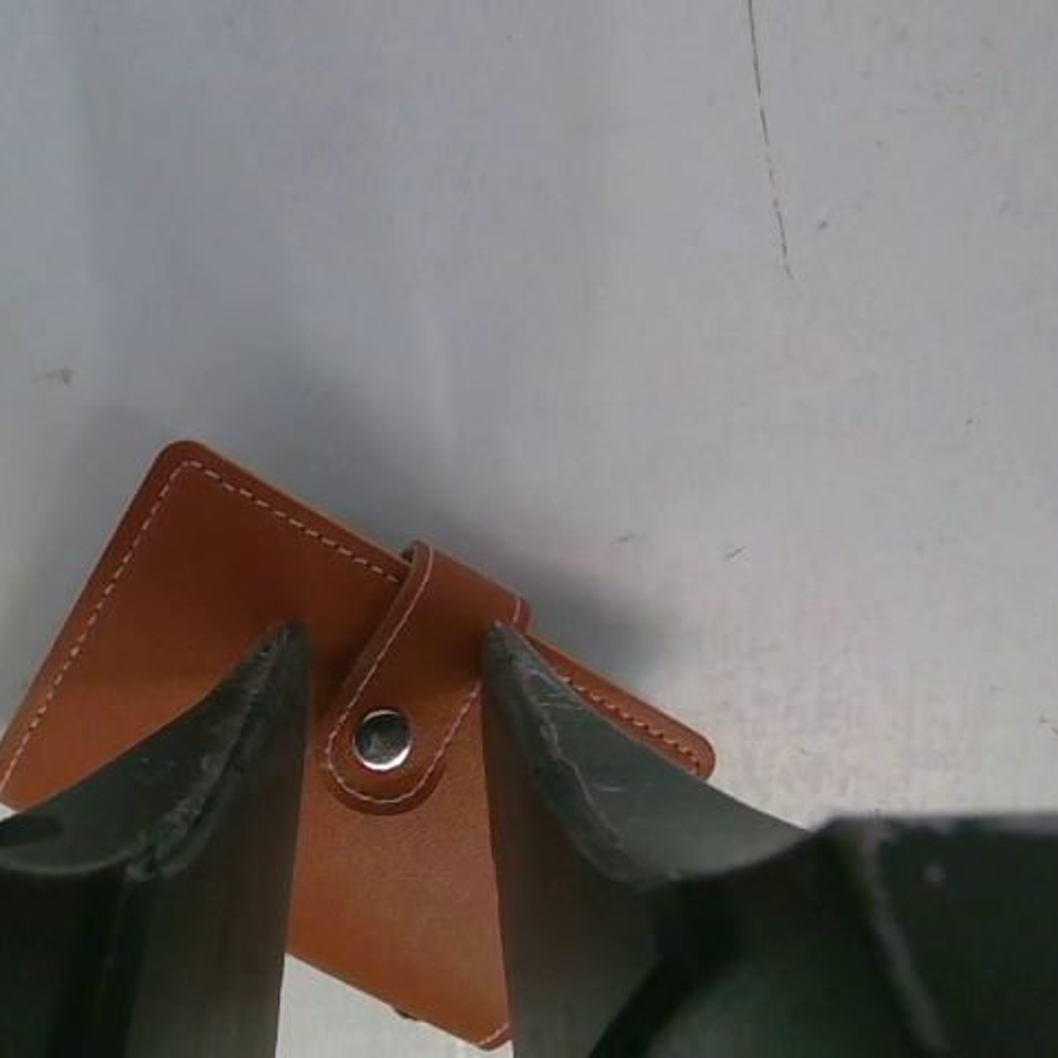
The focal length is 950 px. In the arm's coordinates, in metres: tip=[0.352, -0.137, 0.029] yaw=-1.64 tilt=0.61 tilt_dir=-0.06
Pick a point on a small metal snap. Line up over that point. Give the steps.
Small metal snap: at (382, 737)
Where the gripper would land: (394, 631)
Gap right in the picture ≈ -0.002 m
Gap up in the picture ≈ -0.018 m
Picture right, in the arm's axes = (cos(yaw), sin(yaw)) = (cos(-1.64), sin(-1.64)) = (-0.069, -0.998)
Picture up, in the arm's axes = (-sin(yaw), cos(yaw)) = (0.998, -0.069)
Move = gap right × picture right + gap up × picture up = -0.002 × (-0.069, -0.998) + (-0.018) × (0.998, -0.069) = (-0.018, 0.003) m
Goal = tip + move = (0.352, -0.137) + (-0.018, 0.003) = (0.334, -0.134) m
Distance to move = √((-0.018)² + 0.003²) = 0.018 m
Already lined up (within 0.02 m)? 0.018 < 0.02, so yes
